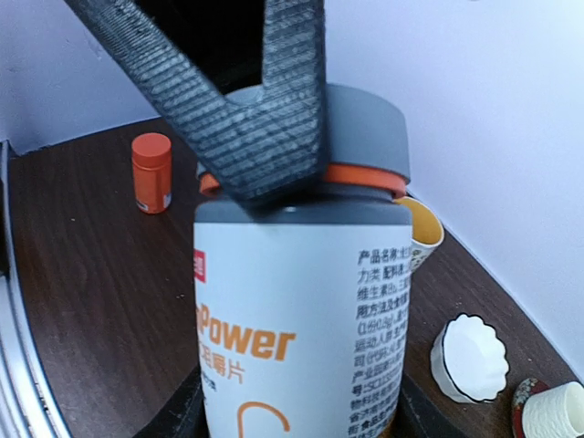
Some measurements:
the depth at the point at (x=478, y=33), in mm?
448 mm.
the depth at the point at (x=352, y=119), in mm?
56 mm.
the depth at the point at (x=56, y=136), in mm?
487 mm.
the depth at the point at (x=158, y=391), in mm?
265 mm.
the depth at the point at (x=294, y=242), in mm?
52 mm.
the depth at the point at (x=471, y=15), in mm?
443 mm.
